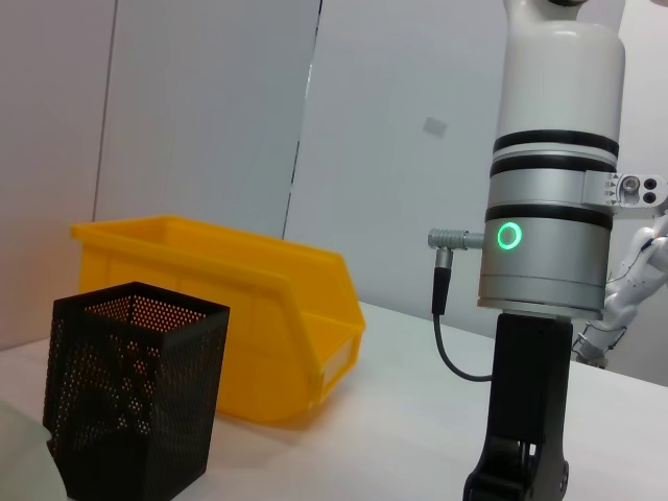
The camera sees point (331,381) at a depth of 0.50 m.
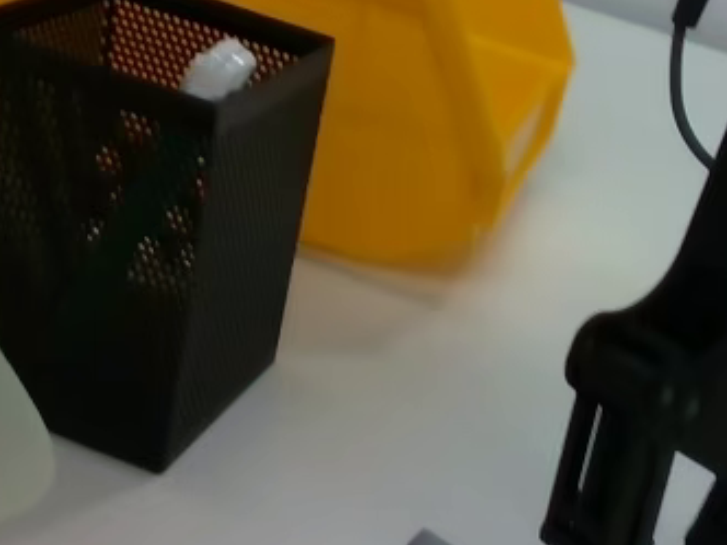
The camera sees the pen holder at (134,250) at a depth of 0.34 m.
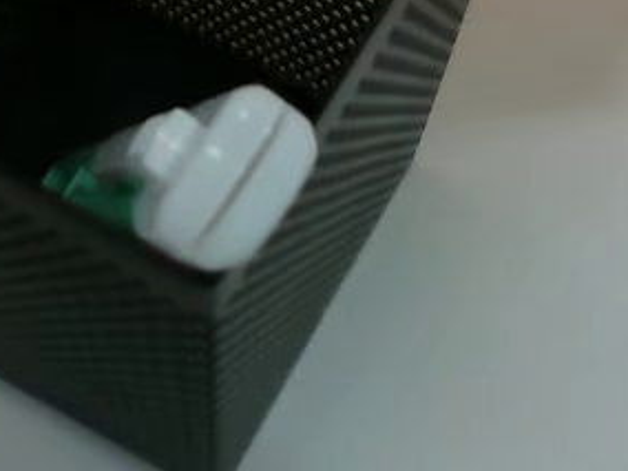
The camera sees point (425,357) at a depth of 0.23 m.
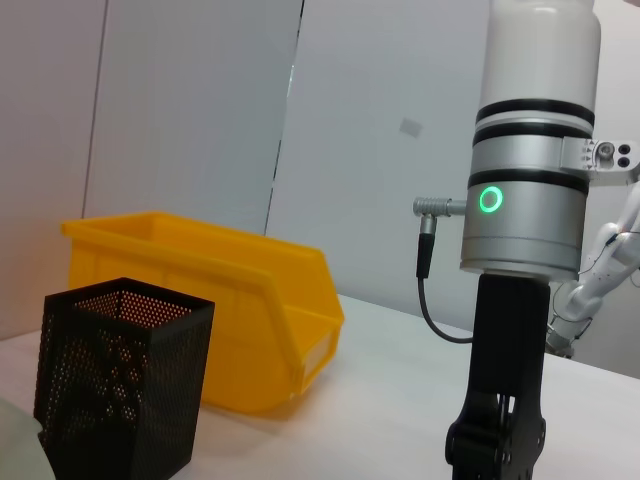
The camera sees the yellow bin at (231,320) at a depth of 0.46 m.
